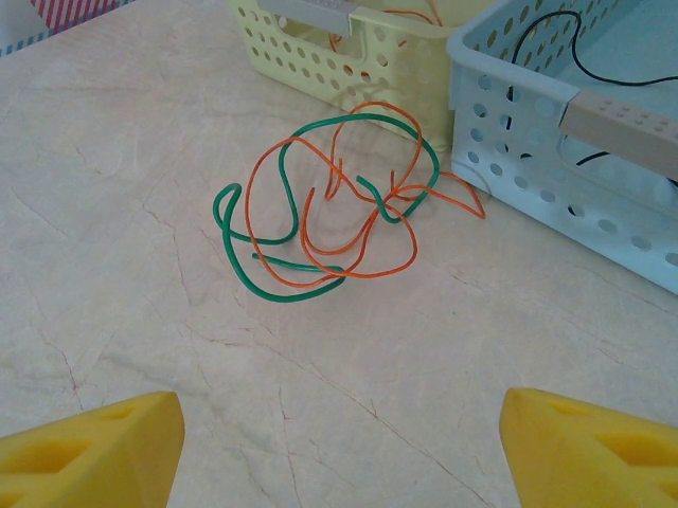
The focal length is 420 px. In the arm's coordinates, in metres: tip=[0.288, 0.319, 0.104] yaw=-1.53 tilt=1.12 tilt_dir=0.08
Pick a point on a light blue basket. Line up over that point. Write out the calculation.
Light blue basket: pixel (612, 205)
Where the gripper would land: (362, 483)
Offset right in the picture ≈ 0.115 m
Offset up in the picture ≈ 0.096 m
Picture right, in the arm's axes = (cos(yaw), sin(yaw)) = (cos(-1.53), sin(-1.53)) = (0.041, -0.999)
Picture up, in the arm's axes = (-sin(yaw), cos(yaw)) = (0.999, 0.041)
Move = offset right * picture right + offset up * picture up = 0.115 * (0.041, -0.999) + 0.096 * (0.999, 0.041) = (0.101, -0.111) m
New position = tip + move = (0.288, 0.319) + (0.101, -0.111) = (0.389, 0.208) m
Length of the move = sqrt(0.101^2 + (-0.111)^2) = 0.150 m
Lined up to begin with (within 0.02 m)? 0.150 >= 0.02, so no
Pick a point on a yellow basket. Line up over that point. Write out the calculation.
Yellow basket: pixel (389, 58)
Where the gripper would land: (362, 483)
Offset right in the picture ≈ 0.028 m
Offset up in the picture ≈ 0.197 m
Picture right, in the arm's axes = (cos(yaw), sin(yaw)) = (cos(-1.53), sin(-1.53)) = (0.041, -0.999)
Picture up, in the arm's axes = (-sin(yaw), cos(yaw)) = (0.999, 0.041)
Move = offset right * picture right + offset up * picture up = 0.028 * (0.041, -0.999) + 0.197 * (0.999, 0.041) = (0.198, -0.020) m
New position = tip + move = (0.288, 0.319) + (0.198, -0.020) = (0.486, 0.299) m
Length of the move = sqrt(0.198^2 + (-0.020)^2) = 0.199 m
Lined up to begin with (within 0.02 m)? 0.199 >= 0.02, so no
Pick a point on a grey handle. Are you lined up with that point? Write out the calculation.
Grey handle: pixel (631, 132)
Where the gripper would land: (362, 483)
Offset right in the picture ≈ 0.102 m
Offset up in the picture ≈ 0.090 m
Picture right, in the arm's axes = (cos(yaw), sin(yaw)) = (cos(-1.53), sin(-1.53)) = (0.041, -0.999)
Picture up, in the arm's axes = (-sin(yaw), cos(yaw)) = (0.999, 0.041)
Move = offset right * picture right + offset up * picture up = 0.102 * (0.041, -0.999) + 0.090 * (0.999, 0.041) = (0.094, -0.098) m
New position = tip + move = (0.288, 0.319) + (0.094, -0.098) = (0.382, 0.221) m
Length of the move = sqrt(0.094^2 + (-0.098)^2) = 0.136 m
Lined up (within 0.02 m)? 0.136 >= 0.02, so no
